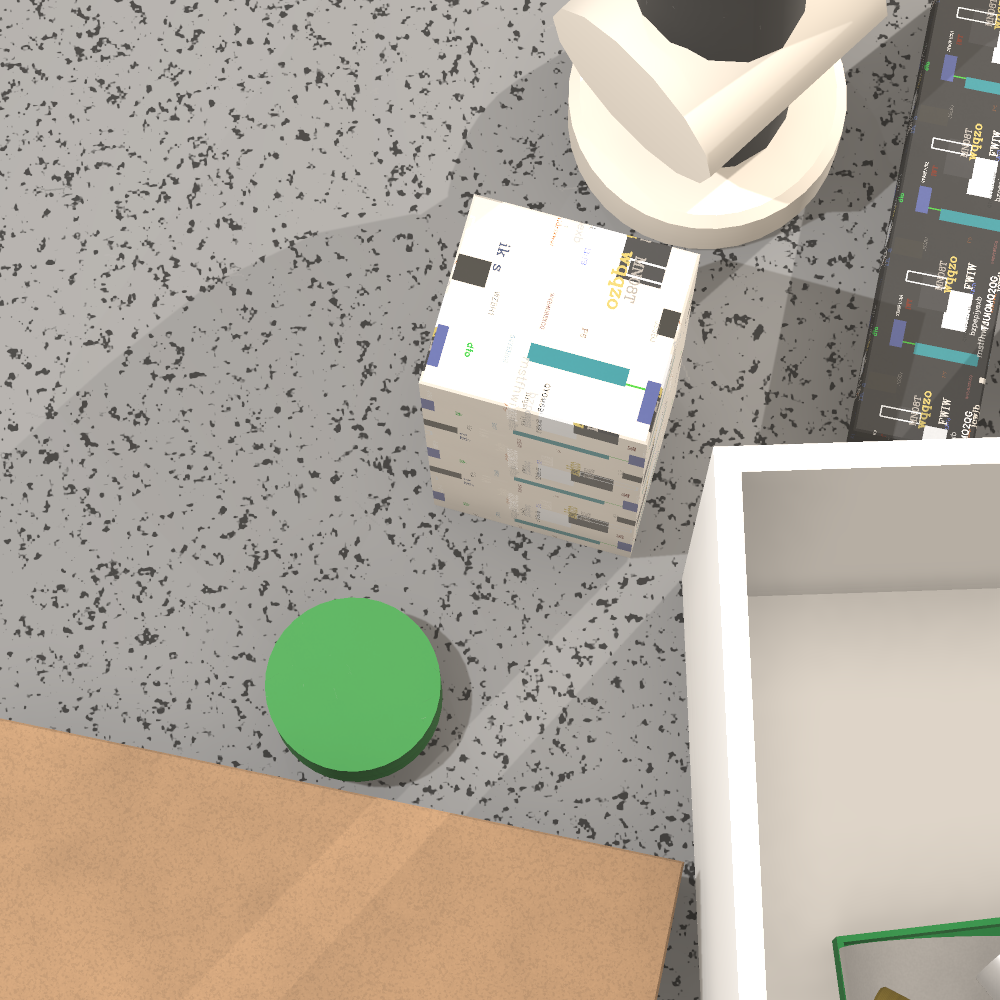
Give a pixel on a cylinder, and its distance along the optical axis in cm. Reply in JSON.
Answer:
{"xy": [354, 689], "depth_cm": 123.5}

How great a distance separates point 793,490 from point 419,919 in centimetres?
22.3

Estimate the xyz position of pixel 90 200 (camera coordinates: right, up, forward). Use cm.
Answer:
(-15.5, 11.3, 130.4)

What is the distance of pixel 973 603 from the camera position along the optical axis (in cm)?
126.6

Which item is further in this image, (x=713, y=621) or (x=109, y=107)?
(x=109, y=107)

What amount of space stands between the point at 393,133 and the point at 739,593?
1.084ft

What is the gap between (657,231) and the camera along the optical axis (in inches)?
50.55

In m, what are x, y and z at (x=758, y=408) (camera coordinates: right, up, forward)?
(0.096, 0.034, 1.286)

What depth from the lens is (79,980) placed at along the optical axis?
1.196m

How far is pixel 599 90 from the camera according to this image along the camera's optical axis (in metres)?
1.217

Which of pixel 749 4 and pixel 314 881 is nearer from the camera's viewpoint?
pixel 749 4

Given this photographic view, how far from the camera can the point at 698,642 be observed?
1.176 meters

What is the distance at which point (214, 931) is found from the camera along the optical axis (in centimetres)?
119.9

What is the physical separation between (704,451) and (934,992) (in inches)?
9.05

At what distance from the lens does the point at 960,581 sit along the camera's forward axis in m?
1.252

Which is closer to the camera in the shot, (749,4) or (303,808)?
(749,4)

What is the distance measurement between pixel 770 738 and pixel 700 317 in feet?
0.529

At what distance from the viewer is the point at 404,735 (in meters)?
1.232
